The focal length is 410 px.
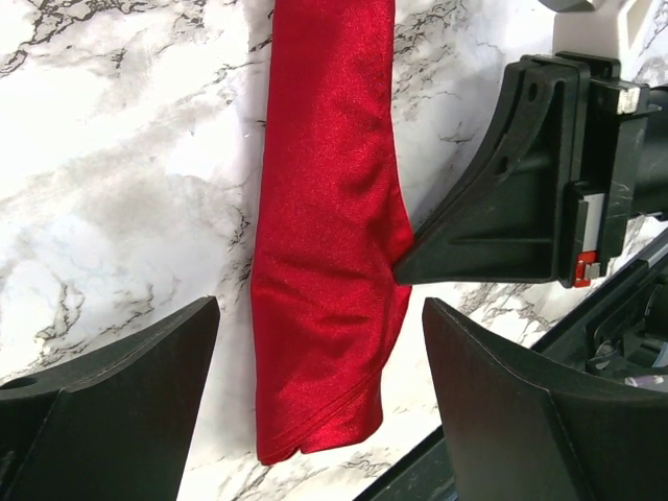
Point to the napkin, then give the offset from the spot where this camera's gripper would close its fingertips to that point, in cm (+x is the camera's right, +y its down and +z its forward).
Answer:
[329, 240], offset (0.3, -2.5, 3.6)

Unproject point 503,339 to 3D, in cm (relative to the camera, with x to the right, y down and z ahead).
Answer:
(4.2, 2.1, 10.2)

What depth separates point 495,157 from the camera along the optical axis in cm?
19.1

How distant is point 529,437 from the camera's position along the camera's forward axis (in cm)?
6.9

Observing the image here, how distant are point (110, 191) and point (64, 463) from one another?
0.123 metres

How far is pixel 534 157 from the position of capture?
18.0cm

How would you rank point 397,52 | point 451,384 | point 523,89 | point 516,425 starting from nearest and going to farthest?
1. point 516,425
2. point 451,384
3. point 523,89
4. point 397,52

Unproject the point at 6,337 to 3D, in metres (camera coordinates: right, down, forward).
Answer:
(-0.129, 0.032, 0.158)

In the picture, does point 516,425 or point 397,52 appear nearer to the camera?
point 516,425

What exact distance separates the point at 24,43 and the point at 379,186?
0.143 m

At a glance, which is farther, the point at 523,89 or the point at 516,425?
the point at 523,89

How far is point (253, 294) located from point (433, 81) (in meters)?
0.155

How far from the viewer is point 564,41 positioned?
0.187 meters

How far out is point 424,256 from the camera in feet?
0.686

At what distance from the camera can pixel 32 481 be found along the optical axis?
0.064 metres

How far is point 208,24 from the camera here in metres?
0.168

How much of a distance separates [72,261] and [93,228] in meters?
0.016

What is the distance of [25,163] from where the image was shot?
14.9 cm
